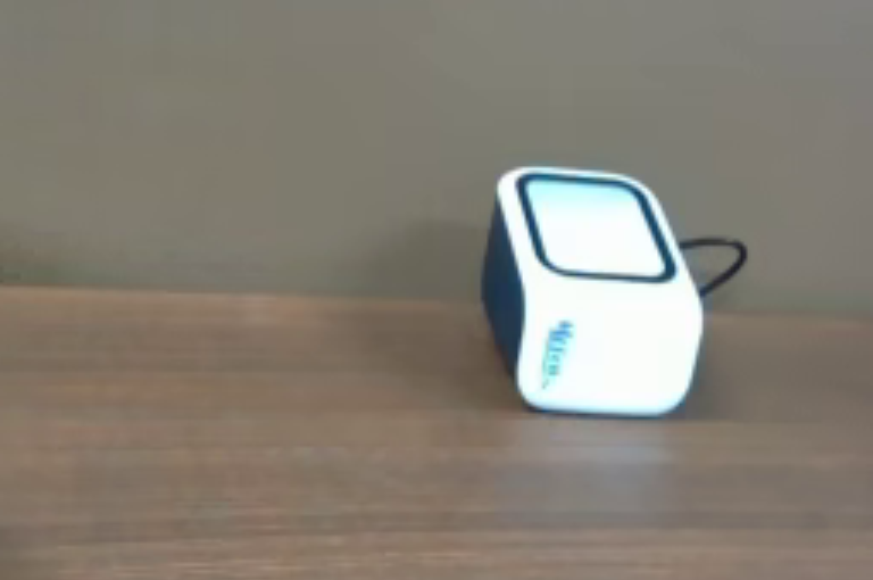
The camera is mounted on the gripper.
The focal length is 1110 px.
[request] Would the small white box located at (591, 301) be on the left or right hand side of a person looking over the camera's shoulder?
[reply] Right
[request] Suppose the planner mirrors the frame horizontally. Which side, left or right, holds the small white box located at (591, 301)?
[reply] Left
